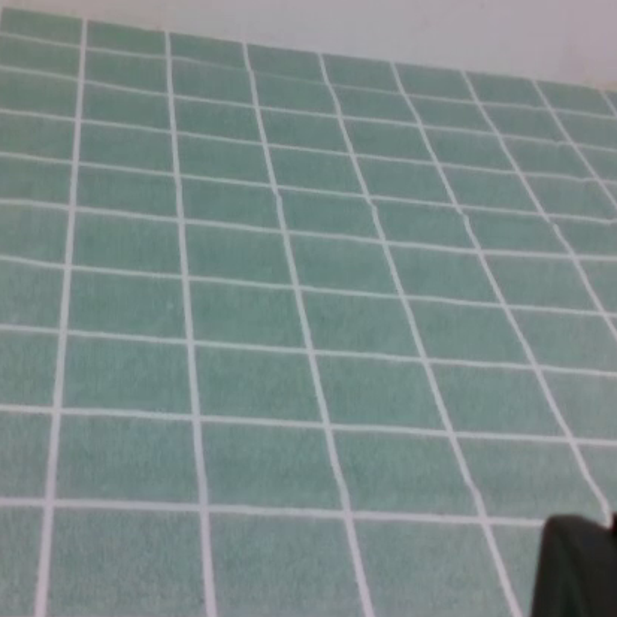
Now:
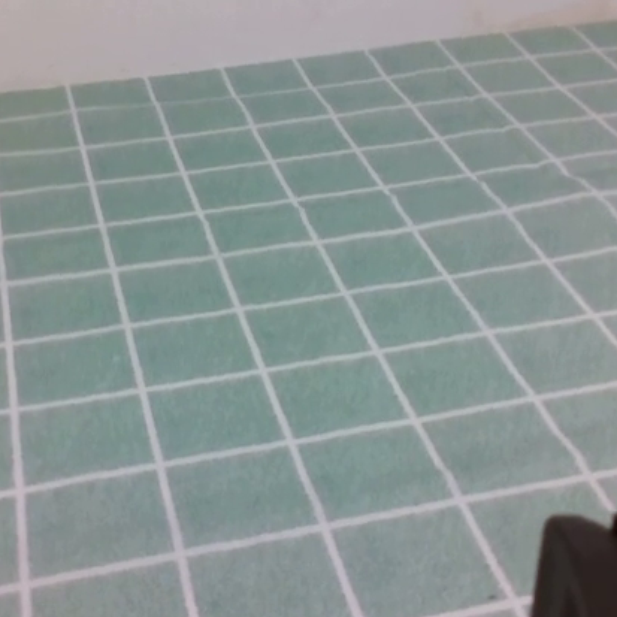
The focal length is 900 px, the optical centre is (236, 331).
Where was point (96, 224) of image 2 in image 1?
[171, 173]
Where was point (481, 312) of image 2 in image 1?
[533, 347]
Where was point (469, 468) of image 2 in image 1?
[498, 491]
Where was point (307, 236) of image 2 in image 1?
[374, 234]
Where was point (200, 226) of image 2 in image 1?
[273, 199]
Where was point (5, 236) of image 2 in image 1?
[81, 162]
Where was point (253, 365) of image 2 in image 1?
[302, 344]
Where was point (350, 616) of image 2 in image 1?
[360, 606]
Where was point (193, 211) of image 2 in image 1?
[268, 183]
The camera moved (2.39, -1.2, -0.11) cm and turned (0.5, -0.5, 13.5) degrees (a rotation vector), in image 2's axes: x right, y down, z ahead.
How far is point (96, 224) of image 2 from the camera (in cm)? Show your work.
Match in image 1: (171, 173)
Lens distortion: small
Without the rotation = (171, 173) rotated by (-0.5, 0.5, -13.5) degrees = (145, 200)
Shift in x = 145 - 96 = 49 px
Pixels from centre = 145 - 236 = -91 px
Depth = (focal length · move right - pixels from centre · move ahead) / shift = (900 · 2.39 - (-91) · (-0.11)) / 49 = (2151 - 10.01) / 49 = 2140.99 / 49 = 43.7 cm
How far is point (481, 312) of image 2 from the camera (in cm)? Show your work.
Match in image 1: (533, 347)
Lens distortion: small
Without the rotation = (533, 347) rotated by (-0.5, 0.5, -13.5) degrees = (538, 284)
Shift in x = 538 - 481 = 57 px
Pixels from centre = 538 - 236 = 302 px
Depth = (focal length · move right - pixels from centre · move ahead) / shift = (900 · 2.39 - 302 · (-0.11)) / 57 = (2151 - (-33.22)) / 57 = 2184.22 / 57 = 38.3 cm
